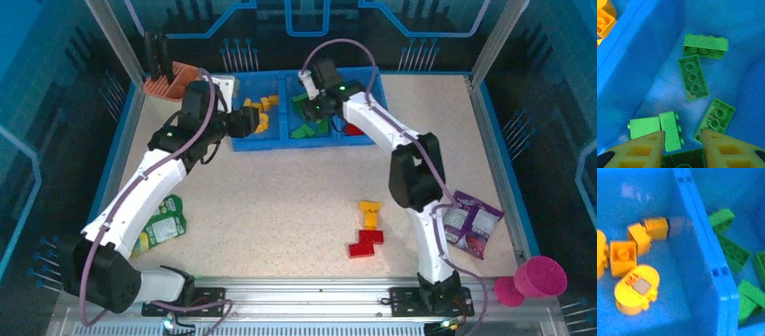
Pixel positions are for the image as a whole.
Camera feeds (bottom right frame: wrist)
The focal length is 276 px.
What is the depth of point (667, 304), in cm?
37.7
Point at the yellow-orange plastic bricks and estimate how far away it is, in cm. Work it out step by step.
Pixel: (626, 256)
Opposite edges: (610, 259), (637, 258)
Apparent size = sqrt((637 - 610)**2 + (259 - 258)**2) = 27 px
Actual size ~ 3.5 cm
Depth = focal length * actual size / apparent size = 276 * 3.5 / 27 = 35.8 cm
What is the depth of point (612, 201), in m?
0.376
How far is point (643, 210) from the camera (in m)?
0.405
